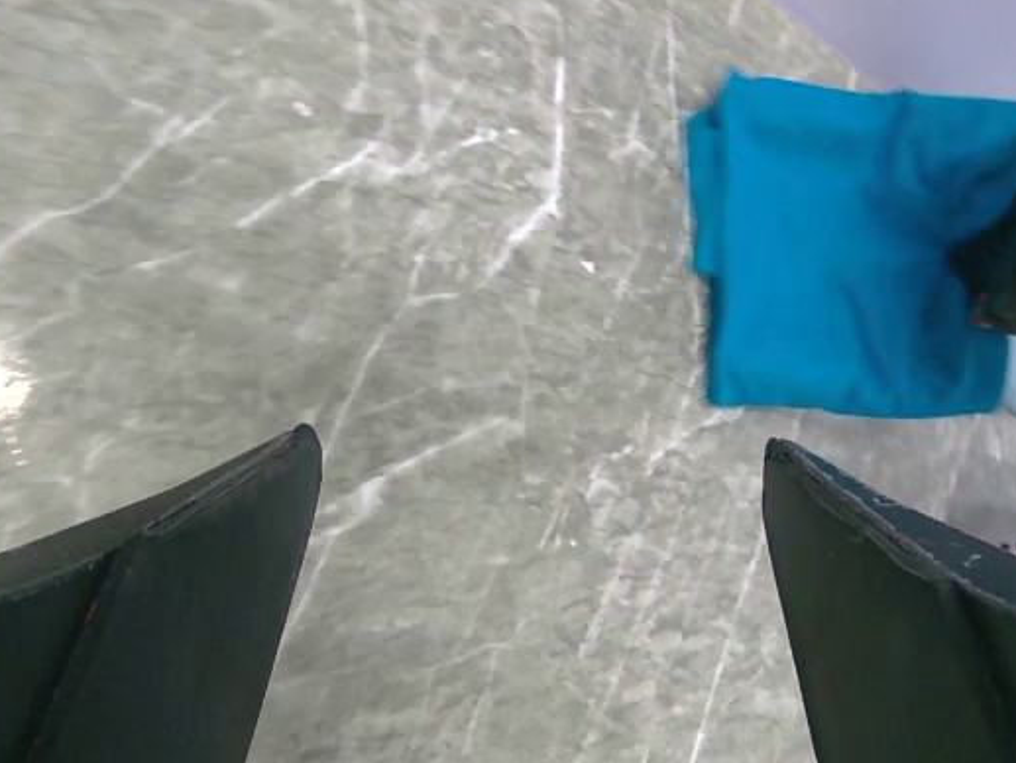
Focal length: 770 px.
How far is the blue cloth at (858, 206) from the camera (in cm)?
54.1
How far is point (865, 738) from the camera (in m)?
0.097
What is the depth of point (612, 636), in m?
0.424
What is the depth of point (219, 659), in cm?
10.8
